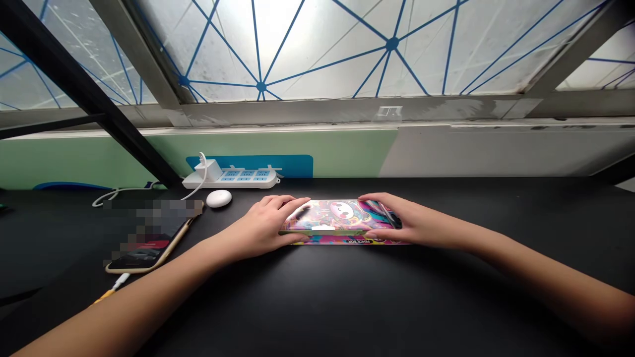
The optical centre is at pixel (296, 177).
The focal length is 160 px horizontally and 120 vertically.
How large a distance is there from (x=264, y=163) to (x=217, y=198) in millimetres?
167

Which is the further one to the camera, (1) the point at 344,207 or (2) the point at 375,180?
(2) the point at 375,180

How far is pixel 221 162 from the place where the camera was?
430 millimetres

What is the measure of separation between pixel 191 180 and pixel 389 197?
1.464 feet

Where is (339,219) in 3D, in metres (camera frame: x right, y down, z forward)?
(0.073, 0.095, 0.267)

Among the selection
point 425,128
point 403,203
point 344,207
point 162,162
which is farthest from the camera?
point 162,162

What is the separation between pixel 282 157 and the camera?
42.1 centimetres

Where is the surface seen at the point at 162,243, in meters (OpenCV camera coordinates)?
(-0.229, 0.151, 0.266)

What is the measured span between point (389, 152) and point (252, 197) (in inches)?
14.65

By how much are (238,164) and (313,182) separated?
221mm

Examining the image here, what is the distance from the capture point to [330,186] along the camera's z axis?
1.372 ft

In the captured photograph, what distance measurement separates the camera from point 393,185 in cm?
42.0

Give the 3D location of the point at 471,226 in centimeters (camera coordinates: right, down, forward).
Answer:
(22.4, 8.4, 20.1)

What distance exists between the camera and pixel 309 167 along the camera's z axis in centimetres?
42.9

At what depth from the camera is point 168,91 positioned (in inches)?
13.87

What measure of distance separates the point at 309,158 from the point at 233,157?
20.5 centimetres

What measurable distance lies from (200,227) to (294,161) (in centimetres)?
28.4

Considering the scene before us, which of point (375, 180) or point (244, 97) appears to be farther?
point (375, 180)

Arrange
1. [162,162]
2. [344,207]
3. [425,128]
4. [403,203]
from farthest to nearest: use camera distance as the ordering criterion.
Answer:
[162,162] → [425,128] → [344,207] → [403,203]

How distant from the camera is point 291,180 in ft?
1.523

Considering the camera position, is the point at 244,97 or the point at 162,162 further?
the point at 162,162

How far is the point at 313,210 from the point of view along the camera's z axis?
0.935ft

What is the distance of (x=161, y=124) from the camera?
46.2 centimetres
